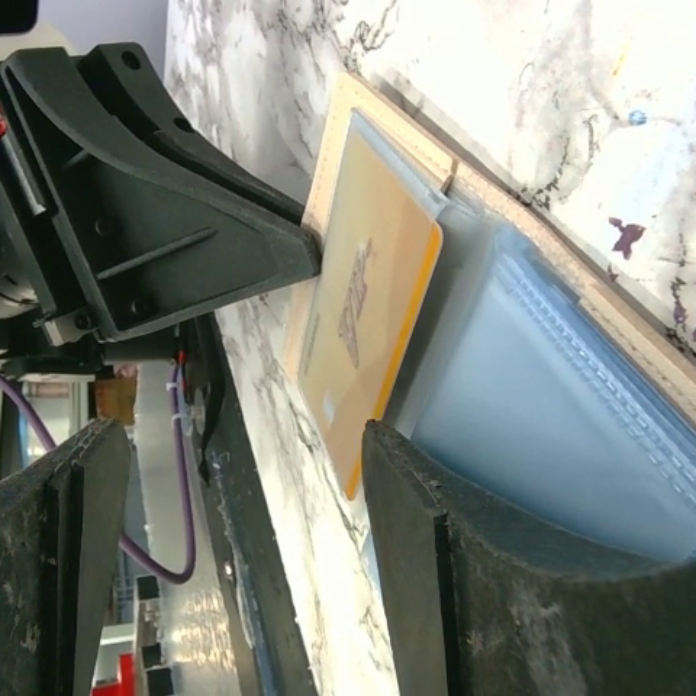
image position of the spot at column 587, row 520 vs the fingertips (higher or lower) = lower
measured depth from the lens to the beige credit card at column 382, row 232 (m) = 0.142
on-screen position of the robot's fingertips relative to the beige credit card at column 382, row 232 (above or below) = below
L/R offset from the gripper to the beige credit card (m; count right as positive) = 0.032
